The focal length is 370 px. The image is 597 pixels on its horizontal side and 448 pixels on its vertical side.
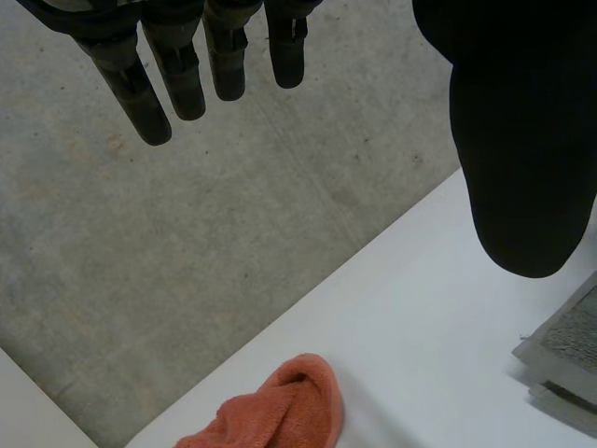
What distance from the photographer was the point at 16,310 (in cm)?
56.2

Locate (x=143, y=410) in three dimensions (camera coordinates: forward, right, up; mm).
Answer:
(620, -267, -313)

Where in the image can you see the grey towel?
[568,345]

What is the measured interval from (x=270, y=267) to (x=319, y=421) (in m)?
0.363

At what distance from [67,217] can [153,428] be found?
14.61 inches

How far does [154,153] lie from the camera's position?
613mm

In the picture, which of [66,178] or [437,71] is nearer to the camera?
[66,178]

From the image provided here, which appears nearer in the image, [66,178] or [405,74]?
[66,178]

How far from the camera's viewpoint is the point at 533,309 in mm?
324

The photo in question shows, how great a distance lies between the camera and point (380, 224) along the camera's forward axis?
74.1 centimetres

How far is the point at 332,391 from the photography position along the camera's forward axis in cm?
34.8

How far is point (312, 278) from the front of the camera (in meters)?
0.702

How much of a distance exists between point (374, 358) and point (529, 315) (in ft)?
0.517

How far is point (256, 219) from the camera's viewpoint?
0.667 m

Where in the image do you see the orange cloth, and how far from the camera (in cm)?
(280, 411), 35.2 cm

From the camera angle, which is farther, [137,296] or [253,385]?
[137,296]

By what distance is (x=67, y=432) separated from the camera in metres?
0.549

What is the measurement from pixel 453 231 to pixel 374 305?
0.170 meters

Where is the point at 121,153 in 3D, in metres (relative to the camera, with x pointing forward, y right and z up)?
(0.598, -0.292, 0.121)
